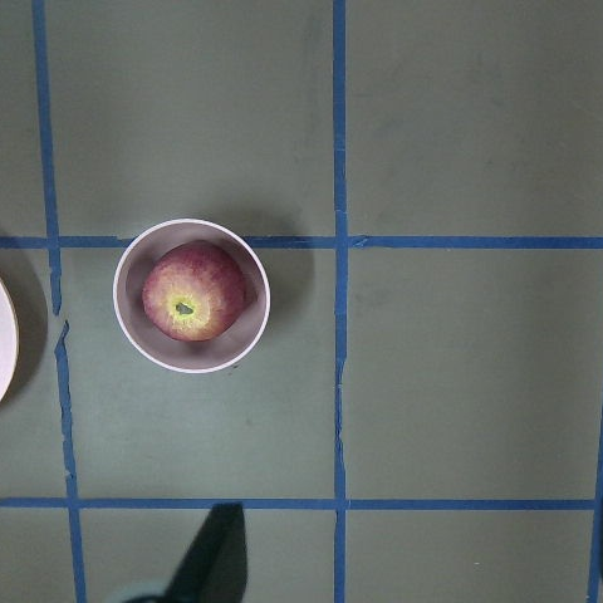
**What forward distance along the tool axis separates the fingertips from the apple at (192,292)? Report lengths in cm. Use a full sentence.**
Along where the gripper points, the separation between its tips and the apple at (192,292) is 28.6 cm.

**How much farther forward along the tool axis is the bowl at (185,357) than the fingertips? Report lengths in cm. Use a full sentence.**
The bowl at (185,357) lies ahead of the gripper tips, along the gripper axis, by 31.3 cm.

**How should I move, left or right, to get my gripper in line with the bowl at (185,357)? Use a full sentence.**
Relative to the end effector, the bowl at (185,357) falls on the left.

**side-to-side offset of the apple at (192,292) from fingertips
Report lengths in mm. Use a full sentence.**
The off-center distance of the apple at (192,292) from the gripper centerline is 153 mm left.

